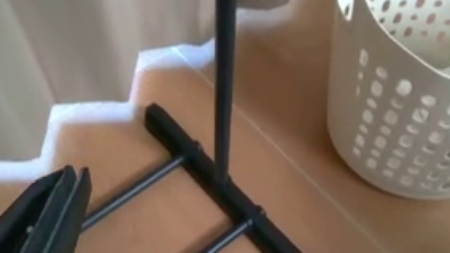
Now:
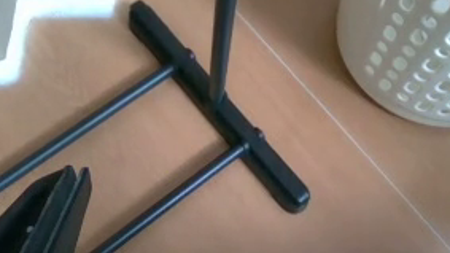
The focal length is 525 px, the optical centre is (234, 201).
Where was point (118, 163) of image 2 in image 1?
[134, 242]
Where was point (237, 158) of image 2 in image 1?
[242, 233]
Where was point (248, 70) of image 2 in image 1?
[255, 164]
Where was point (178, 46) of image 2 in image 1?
[188, 140]
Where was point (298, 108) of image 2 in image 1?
[296, 190]
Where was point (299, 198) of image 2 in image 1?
out of view
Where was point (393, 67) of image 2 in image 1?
[375, 146]
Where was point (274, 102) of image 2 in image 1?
[274, 185]
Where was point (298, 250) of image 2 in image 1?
out of view
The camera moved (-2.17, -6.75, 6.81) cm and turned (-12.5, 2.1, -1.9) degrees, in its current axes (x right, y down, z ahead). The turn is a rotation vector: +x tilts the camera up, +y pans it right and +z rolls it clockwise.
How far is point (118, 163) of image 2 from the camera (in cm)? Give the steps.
Match in image 1: (134, 242)
Lens distortion: small
With the camera's turn undone = (134, 242) rotated by (12.5, -2.1, 1.9) degrees = (114, 123)
Parallax in y = 123 - 163 = -40 px
Pixels from centre = 123 - 201 = -78 px
Depth = (focal length * move down - pixels from centre * move ahead) / parallax = (525 * (-6.75) - (-78) * 6.81) / (-40) = (-3543.75 - (-531.18)) / (-40) = -3012.57 / (-40) = 75.3 cm
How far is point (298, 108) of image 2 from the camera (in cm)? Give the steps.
Match in image 1: (296, 190)
Lens distortion: small
With the camera's turn undone = (296, 190) rotated by (12.5, -2.1, 1.9) degrees = (280, 75)
Parallax in y = 75 - 108 = -33 px
Pixels from centre = 75 - 201 = -126 px
Depth = (focal length * move down - pixels from centre * move ahead) / parallax = (525 * (-6.75) - (-126) * 6.81) / (-33) = (-3543.75 - (-858.06)) / (-33) = -2685.69 / (-33) = 81.4 cm
